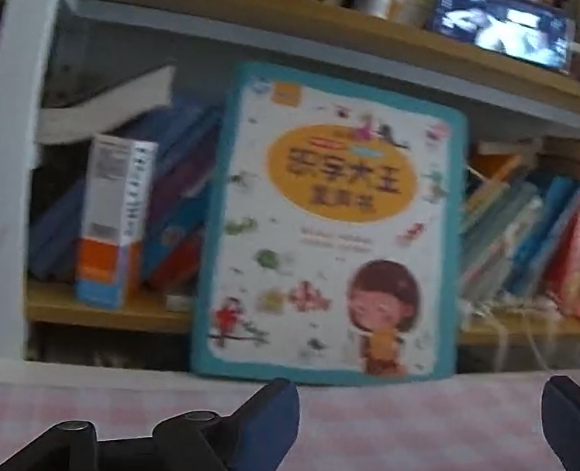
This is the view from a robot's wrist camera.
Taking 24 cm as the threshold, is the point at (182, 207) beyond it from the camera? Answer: yes
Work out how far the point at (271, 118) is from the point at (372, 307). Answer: I get 19.9 cm.
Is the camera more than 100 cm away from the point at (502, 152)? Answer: no
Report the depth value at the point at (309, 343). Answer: Depth: 50.6 cm.
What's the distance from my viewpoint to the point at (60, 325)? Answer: The camera is 51.6 cm from the point at (60, 325).
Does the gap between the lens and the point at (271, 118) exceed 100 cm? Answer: no
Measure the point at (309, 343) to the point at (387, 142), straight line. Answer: The distance is about 20.9 cm.
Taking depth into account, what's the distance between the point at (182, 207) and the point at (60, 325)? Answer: Estimated: 16.4 cm.
